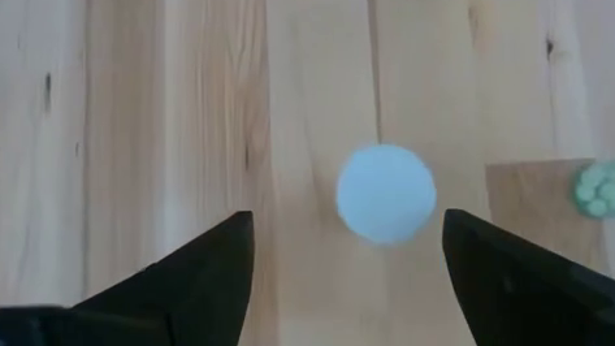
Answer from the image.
- For this image, determine the depth of pixel (410, 305). Round it. Tell me briefly.
- Depth: 17 centimetres.
- For this image, determine the depth of pixel (105, 42). Round it. Tell me briefly.
- Depth: 18 centimetres.
- For this image, determine the depth of pixel (259, 122). Round it. Tell me briefly.
- Depth: 18 centimetres.
- For this image, determine the depth of pixel (583, 288). Round it. Tell me briefly.
- Depth: 6 centimetres.
- For this image, determine the depth of pixel (222, 86). Round it. Tell me briefly.
- Depth: 18 centimetres.
- For this image, determine the depth of pixel (87, 53). Round it. Tell me briefly.
- Depth: 18 centimetres.
- What's the depth of pixel (594, 129) in this frame? Round it. Tell me briefly.
- Roughly 18 centimetres from the viewpoint.
